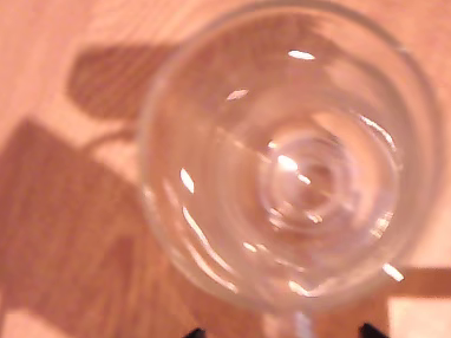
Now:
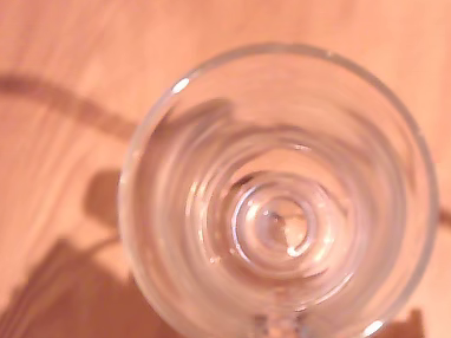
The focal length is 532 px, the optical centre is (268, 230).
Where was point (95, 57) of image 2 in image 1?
out of view
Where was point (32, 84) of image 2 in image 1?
out of view
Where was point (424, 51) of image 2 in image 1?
out of view
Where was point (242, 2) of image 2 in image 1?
out of view
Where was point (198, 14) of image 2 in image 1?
out of view
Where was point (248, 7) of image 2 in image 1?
out of view
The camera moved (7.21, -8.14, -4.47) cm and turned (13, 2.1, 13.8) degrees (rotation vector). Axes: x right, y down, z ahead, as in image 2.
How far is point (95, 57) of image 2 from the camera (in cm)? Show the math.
In image 1: out of view, so can't triangulate
Estimated depth ≈ 30.6 cm
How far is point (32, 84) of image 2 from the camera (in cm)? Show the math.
In image 1: out of view, so can't triangulate
Estimated depth ≈ 30.8 cm
